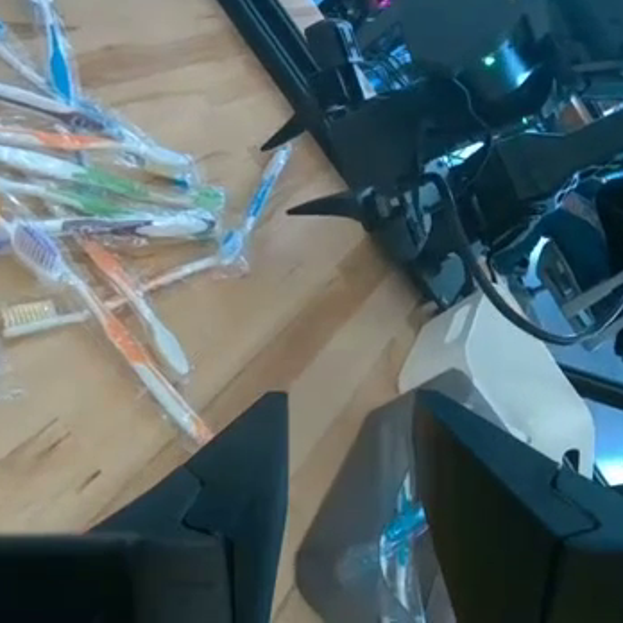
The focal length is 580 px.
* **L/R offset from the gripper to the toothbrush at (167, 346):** 10 centimetres to the left
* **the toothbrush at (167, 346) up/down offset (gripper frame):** 10 centimetres down
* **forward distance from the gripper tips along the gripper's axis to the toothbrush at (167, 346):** 24 centimetres
